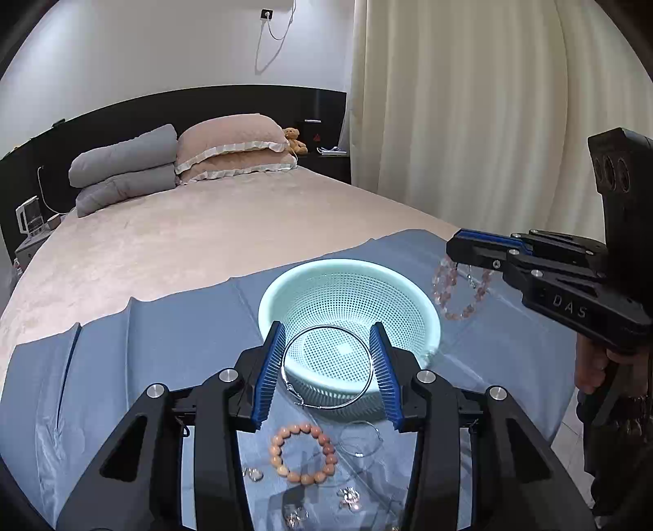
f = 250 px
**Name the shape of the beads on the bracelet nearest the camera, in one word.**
round

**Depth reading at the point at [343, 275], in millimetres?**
The photo places the point at [343, 275] at a depth of 354 mm.

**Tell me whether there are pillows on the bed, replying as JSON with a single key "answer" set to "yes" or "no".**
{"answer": "yes"}

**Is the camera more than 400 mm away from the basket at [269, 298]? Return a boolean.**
false

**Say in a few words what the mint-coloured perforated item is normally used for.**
draining or washing food

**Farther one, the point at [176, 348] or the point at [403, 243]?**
Comparing how far the point at [176, 348] and the point at [403, 243] are from the camera, the farther is the point at [403, 243].

